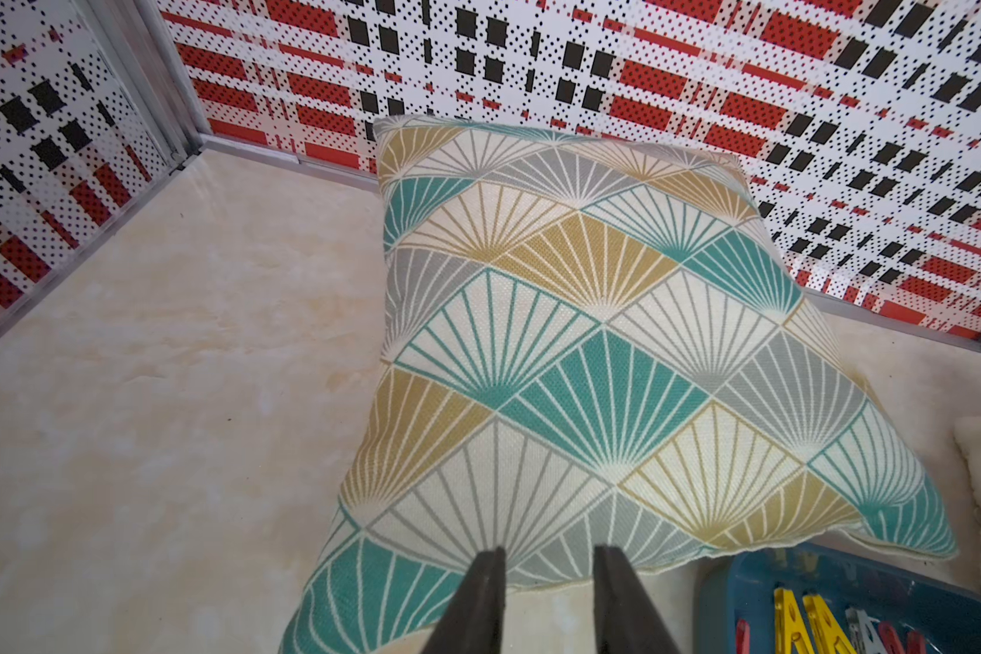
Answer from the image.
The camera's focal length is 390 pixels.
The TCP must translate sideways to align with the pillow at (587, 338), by 24 millimetres to the right.
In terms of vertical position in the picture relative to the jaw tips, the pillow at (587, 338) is further up.
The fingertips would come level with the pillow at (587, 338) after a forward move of 135 millimetres.
